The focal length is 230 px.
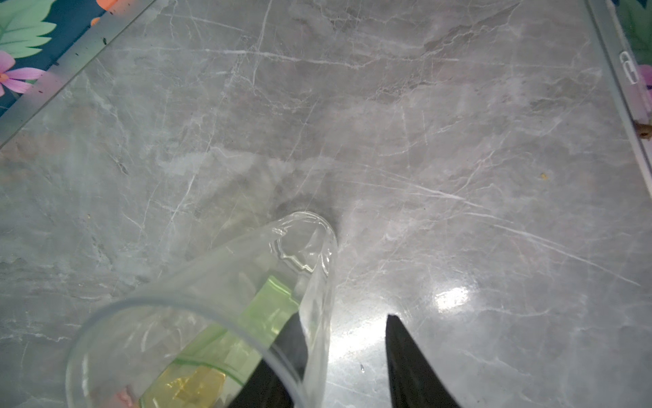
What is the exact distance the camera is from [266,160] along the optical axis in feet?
0.65

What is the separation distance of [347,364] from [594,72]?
296mm

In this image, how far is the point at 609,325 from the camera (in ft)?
0.61

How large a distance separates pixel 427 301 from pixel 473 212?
82 mm

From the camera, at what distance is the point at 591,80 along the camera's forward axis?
6.30 inches

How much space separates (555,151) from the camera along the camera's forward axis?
0.558 ft

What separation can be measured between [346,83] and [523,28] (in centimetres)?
12.7

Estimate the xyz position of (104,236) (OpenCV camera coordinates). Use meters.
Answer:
(-0.239, 0.037, 0.231)

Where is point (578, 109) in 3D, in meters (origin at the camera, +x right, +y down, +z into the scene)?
(0.170, -0.059, 0.164)

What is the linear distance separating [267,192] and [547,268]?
23.8cm

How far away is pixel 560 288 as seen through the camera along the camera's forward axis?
18.6 cm

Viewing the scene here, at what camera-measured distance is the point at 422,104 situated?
175mm

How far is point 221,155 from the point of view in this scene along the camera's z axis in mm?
202

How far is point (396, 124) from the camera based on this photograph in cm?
18.0

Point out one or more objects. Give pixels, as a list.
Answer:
- clear glass [309,254]

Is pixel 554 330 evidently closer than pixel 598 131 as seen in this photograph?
No

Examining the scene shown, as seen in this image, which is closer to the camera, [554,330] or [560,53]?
[560,53]
